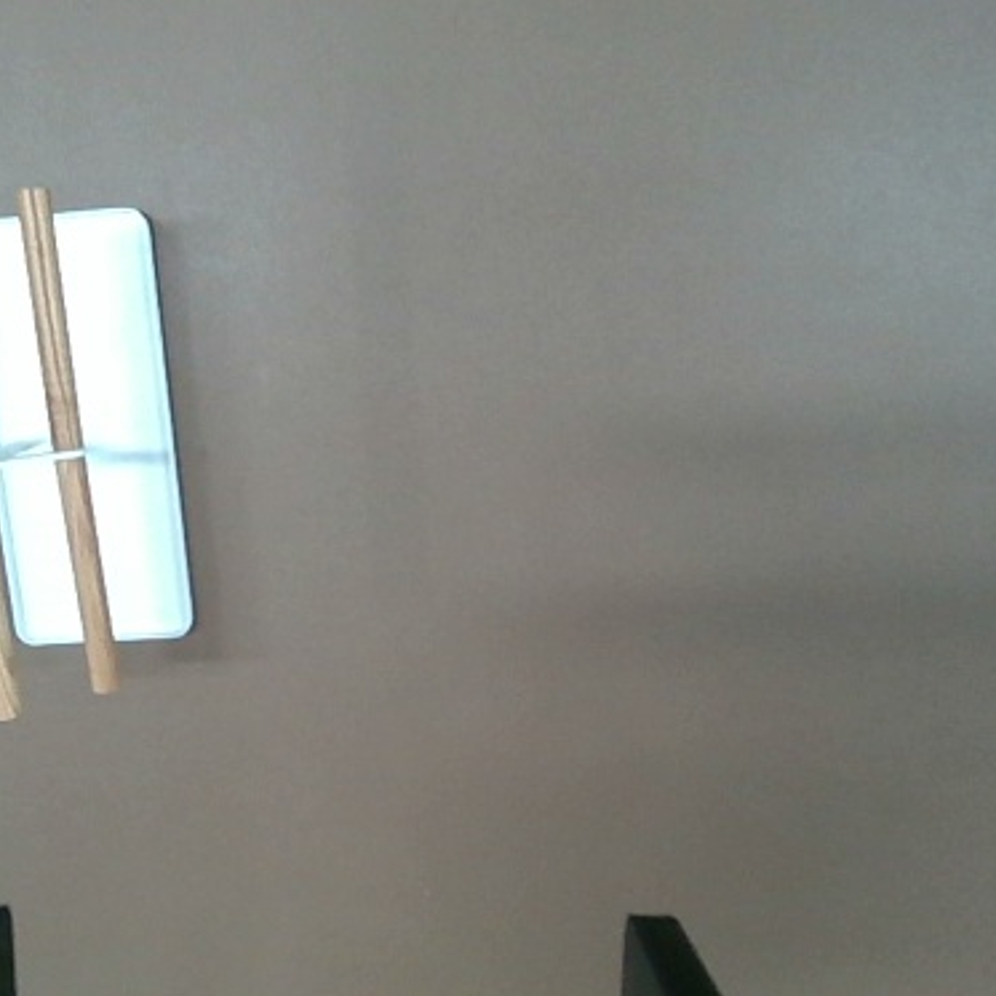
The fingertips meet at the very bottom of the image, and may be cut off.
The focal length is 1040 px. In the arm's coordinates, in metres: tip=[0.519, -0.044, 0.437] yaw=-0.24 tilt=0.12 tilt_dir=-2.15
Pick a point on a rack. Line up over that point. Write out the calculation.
Rack: at (70, 439)
Going straight down, the gripper lands at: (398, 536)
Error right in the picture ≈ -0.149 m
Error up in the picture ≈ 0.065 m
Picture right, in the arm's axes = (cos(yaw), sin(yaw)) = (cos(-0.24), sin(-0.24)) = (0.971, -0.238)
Picture up, in the arm's axes = (-sin(yaw), cos(yaw)) = (0.238, 0.971)
Move = error right · picture right + error up · picture up = -0.149 · (0.971, -0.238) + 0.065 · (0.238, 0.971) = (-0.129, 0.099) m
Goal = tip + move = (0.519, -0.044) + (-0.129, 0.099) = (0.390, 0.055) m
Length of the move = √((-0.129)² + 0.099²) = 0.163 m
Lined up before moving (within 0.02 m)? 0.163 ≥ 0.02, so no
